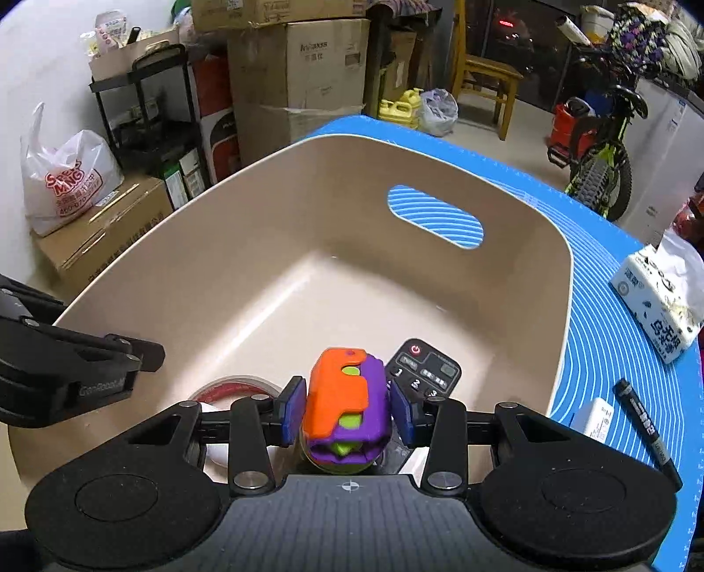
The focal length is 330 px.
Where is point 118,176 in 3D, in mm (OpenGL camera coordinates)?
(-733, 416, -774)

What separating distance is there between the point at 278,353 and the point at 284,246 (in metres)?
0.087

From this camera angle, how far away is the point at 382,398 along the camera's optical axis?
0.130 m

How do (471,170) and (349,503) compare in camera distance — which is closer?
(349,503)

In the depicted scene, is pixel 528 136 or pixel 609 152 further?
pixel 528 136

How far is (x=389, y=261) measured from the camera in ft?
0.937

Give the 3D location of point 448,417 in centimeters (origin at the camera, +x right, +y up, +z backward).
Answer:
(2.6, -3.0, -8.4)

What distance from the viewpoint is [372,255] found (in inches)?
11.42

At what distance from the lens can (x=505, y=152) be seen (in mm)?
1494

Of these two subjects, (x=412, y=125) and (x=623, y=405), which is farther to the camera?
(x=412, y=125)

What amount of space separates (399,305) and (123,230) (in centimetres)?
82.5

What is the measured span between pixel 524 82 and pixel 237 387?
10.531 feet

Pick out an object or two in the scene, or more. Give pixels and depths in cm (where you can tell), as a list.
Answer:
- tissue pack (660,303)
- bin (242,242): 22.0 cm
- black marker (647,422)
- black remote (429,365): 22.7 cm
- small white box (595,417): 18.7 cm

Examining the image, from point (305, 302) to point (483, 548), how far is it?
24.8 centimetres

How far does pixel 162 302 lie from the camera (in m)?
0.179

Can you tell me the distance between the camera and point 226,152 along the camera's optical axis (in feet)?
3.242

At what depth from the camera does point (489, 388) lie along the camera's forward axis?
20.6 centimetres

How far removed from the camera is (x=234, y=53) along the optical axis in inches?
27.06
